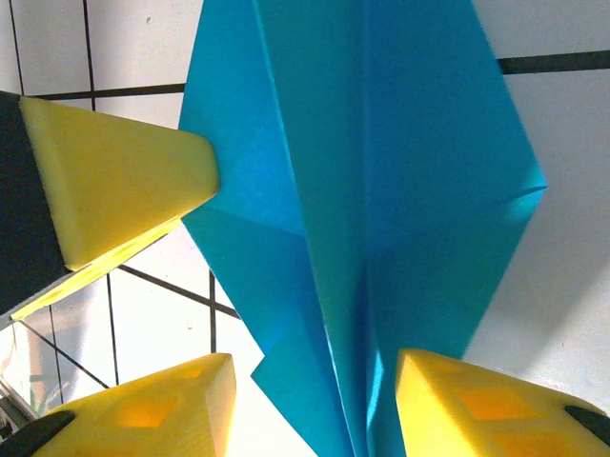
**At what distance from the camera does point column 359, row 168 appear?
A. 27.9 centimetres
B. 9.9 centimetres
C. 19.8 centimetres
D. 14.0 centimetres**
B. 9.9 centimetres

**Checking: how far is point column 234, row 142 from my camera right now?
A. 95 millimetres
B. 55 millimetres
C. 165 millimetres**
A. 95 millimetres

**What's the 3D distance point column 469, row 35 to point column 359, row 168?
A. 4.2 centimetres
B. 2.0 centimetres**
A. 4.2 centimetres

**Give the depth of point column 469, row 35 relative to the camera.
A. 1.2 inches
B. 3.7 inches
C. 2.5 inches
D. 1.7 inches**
B. 3.7 inches

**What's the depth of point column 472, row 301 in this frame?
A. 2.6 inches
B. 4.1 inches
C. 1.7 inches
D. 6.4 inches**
B. 4.1 inches

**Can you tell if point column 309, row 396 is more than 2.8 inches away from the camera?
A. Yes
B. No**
A. Yes

